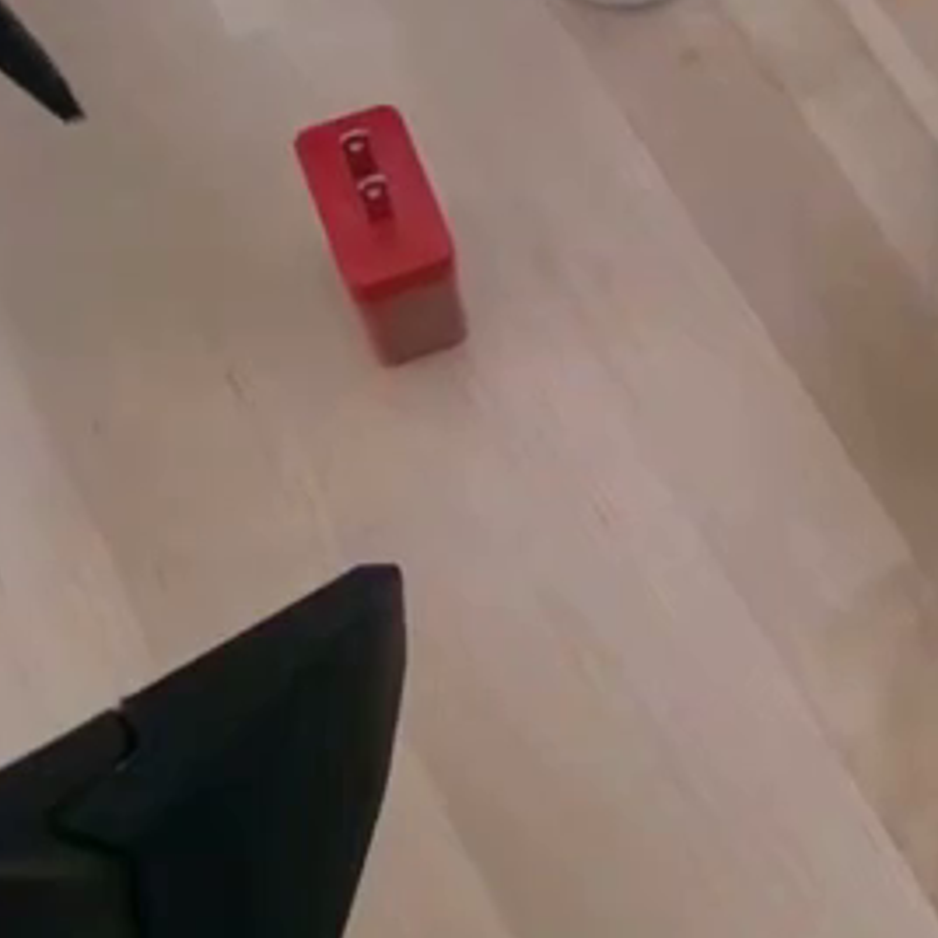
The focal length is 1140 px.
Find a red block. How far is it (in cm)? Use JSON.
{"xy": [386, 232], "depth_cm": 27.4}
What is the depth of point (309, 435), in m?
0.313
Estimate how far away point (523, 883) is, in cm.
28.0
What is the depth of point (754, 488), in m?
0.314
